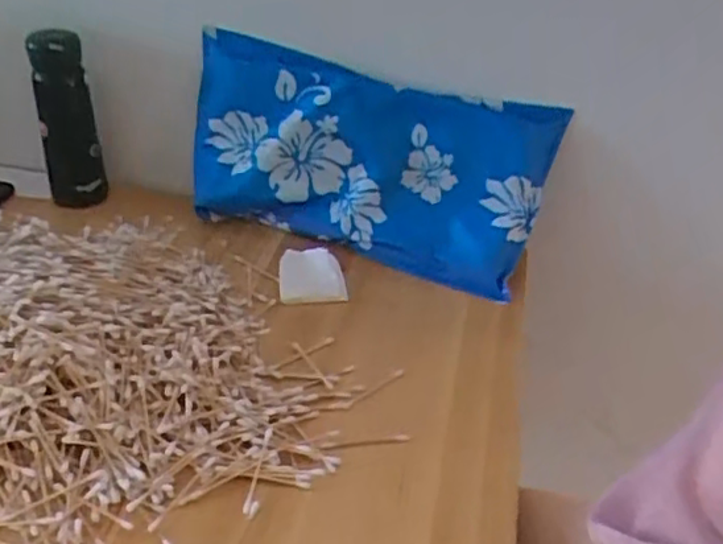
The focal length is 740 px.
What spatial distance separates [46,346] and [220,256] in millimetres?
205

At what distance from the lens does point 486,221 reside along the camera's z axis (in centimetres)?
70.6

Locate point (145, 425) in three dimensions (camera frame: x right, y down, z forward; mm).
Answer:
(-159, 114, 549)

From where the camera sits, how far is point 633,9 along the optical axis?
0.561 m

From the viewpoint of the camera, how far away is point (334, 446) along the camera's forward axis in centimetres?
55.7

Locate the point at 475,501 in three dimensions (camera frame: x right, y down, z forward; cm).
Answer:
(8.4, 16.9, 55.0)

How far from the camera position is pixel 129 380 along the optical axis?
22.13 inches

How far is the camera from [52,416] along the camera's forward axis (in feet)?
1.770

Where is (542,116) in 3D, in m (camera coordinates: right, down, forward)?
(0.170, -0.145, 0.696)

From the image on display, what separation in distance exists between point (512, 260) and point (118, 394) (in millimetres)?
375

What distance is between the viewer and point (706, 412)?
1.077 feet

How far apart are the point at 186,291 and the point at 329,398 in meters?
0.161

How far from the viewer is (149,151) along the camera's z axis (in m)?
0.826

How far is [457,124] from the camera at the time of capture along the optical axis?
27.16 inches

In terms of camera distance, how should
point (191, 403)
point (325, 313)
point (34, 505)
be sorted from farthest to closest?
point (325, 313) > point (191, 403) > point (34, 505)

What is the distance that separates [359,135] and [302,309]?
0.169 meters

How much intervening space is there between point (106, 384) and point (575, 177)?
0.435 meters

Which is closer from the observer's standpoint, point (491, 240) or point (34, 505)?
point (34, 505)

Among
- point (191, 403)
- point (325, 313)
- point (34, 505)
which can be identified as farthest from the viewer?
point (325, 313)

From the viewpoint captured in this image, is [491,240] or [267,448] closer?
[267,448]

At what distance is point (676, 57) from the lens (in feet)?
1.974

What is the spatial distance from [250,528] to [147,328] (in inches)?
7.46

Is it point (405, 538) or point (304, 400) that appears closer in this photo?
point (405, 538)
